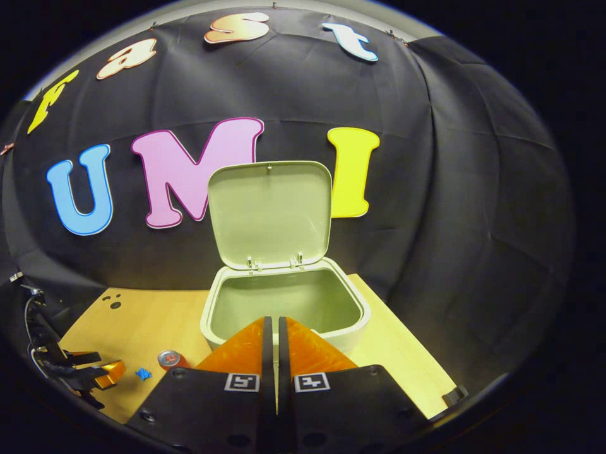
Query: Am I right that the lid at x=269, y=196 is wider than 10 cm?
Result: Yes.
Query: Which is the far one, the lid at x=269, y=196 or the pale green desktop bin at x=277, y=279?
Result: The pale green desktop bin.
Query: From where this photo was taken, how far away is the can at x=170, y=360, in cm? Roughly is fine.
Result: About 29 cm.
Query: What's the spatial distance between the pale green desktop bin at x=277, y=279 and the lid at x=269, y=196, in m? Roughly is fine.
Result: About 0.17 m.
